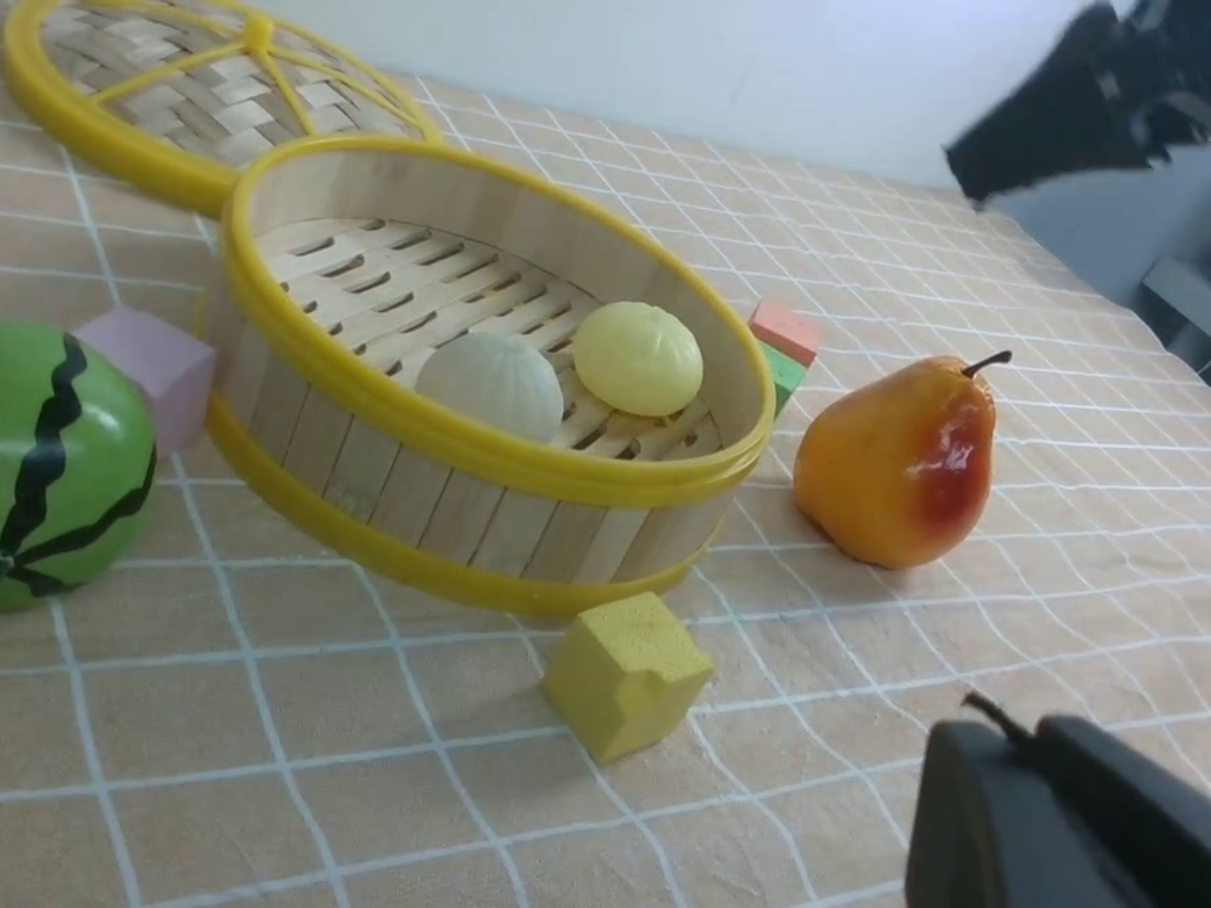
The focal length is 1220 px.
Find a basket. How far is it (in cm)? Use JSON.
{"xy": [402, 246], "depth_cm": 54.5}
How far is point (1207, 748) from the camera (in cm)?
53.1
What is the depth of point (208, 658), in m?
0.351
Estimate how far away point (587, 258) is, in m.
0.569
